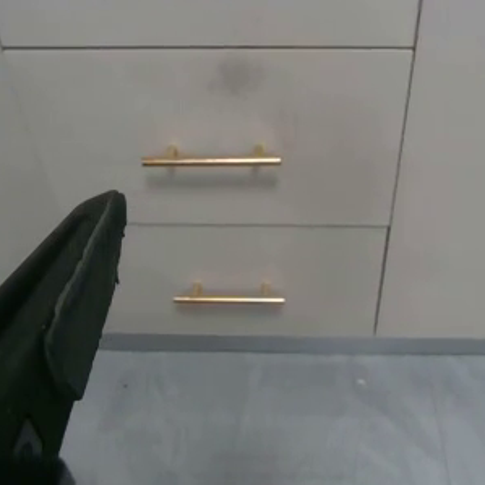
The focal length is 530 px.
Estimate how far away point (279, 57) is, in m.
0.528
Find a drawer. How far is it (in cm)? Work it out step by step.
Pixel: (119, 104)
Edges: (33, 137), (399, 137)
Span in pixels = 399 − 33 = 366 px
Real span ≈ 41.3 cm
Depth = focal length × real span / span in pixels = 530 × 41.3 / 366 = 59.8 cm
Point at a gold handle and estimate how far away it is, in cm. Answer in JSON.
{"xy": [193, 297], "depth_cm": 76.9}
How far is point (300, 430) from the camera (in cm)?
75.4
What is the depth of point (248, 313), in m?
0.820
